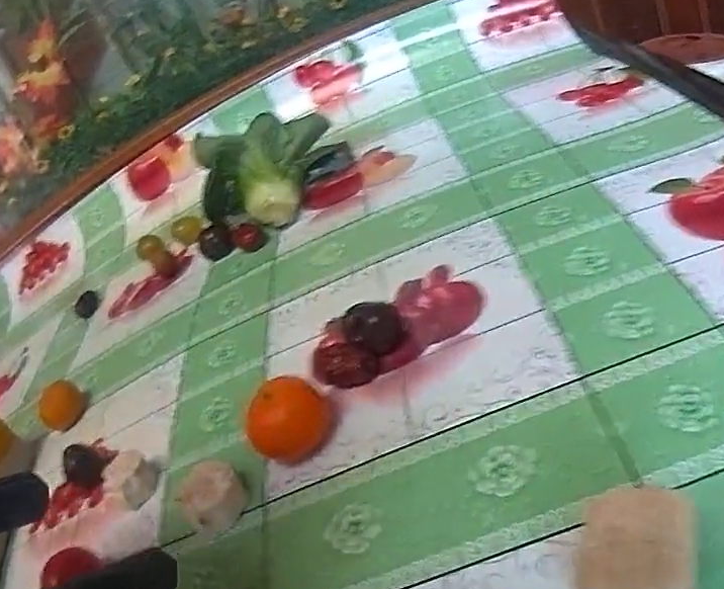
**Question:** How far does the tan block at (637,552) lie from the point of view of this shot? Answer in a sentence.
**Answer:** The tan block at (637,552) has a depth from the camera of 13 centimetres.

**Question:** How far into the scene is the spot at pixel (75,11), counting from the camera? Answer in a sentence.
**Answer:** The spot at pixel (75,11) has a depth from the camera of 118 centimetres.

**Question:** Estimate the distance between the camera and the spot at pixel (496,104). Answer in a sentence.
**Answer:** The spot at pixel (496,104) appears at a camera distance of 48 centimetres.

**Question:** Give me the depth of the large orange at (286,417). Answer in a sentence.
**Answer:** The camera sees the large orange at (286,417) at a depth of 24 centimetres.

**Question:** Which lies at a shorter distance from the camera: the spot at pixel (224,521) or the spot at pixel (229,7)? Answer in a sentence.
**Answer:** Of the spot at pixel (224,521) and the spot at pixel (229,7), the shallower in depth is the spot at pixel (224,521).

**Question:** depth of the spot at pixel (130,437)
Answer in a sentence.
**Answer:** The spot at pixel (130,437) is at a depth of 33 centimetres.

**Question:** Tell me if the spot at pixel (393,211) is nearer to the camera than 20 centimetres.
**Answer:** Nope.

